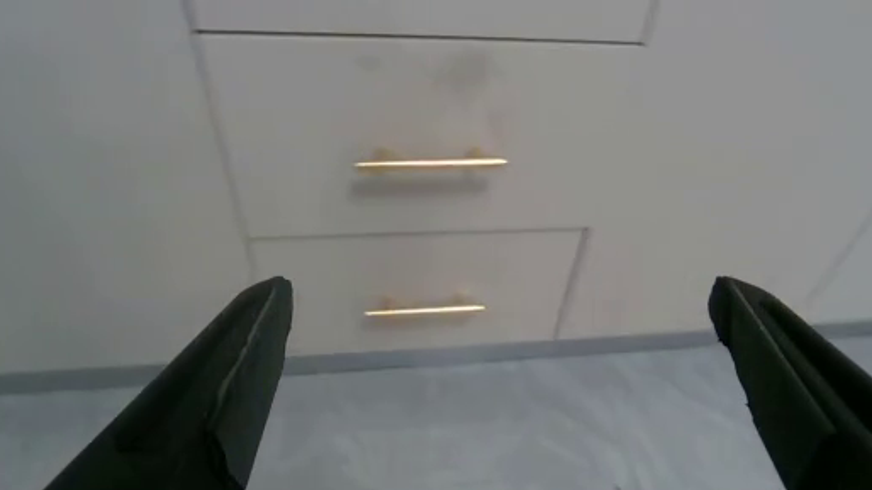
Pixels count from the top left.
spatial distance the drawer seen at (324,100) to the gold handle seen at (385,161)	8.8 centimetres
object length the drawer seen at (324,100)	42.5 centimetres
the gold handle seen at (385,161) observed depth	58.3 centimetres
